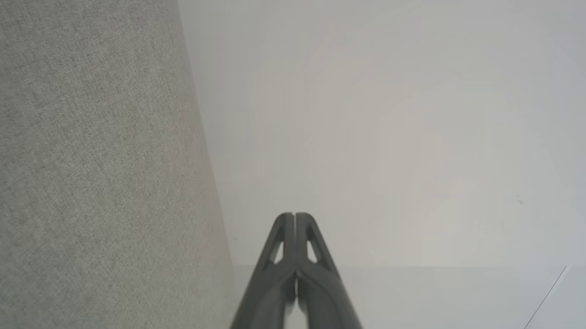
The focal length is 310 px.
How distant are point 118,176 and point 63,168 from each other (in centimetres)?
4.5

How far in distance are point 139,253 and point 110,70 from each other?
130 mm

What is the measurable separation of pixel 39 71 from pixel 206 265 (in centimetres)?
26.9

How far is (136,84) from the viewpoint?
238mm

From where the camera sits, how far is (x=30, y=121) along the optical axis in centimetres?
14.8

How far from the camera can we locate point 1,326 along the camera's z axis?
0.430 ft

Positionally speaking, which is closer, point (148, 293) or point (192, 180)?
point (148, 293)

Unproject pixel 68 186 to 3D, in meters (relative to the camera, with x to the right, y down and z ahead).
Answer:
(-0.122, 0.012, 0.169)

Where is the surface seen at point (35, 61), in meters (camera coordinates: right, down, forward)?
(-0.126, -0.051, 0.151)

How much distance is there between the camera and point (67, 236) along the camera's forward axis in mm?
168

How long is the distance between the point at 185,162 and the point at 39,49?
17.6 cm

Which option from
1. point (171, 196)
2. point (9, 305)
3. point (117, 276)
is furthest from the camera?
point (171, 196)

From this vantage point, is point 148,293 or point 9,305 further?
point 148,293

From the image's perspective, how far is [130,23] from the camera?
23.4cm

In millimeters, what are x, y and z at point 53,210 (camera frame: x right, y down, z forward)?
(-124, 24, 160)

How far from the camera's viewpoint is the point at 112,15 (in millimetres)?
213

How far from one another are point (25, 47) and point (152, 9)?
149 millimetres

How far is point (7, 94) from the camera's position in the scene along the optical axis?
0.448ft

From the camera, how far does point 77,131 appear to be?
0.177m

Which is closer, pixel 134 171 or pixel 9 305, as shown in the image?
pixel 9 305

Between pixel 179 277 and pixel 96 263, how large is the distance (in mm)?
111

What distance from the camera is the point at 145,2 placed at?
10.25 inches

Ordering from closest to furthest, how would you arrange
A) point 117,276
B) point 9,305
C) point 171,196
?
point 9,305
point 117,276
point 171,196
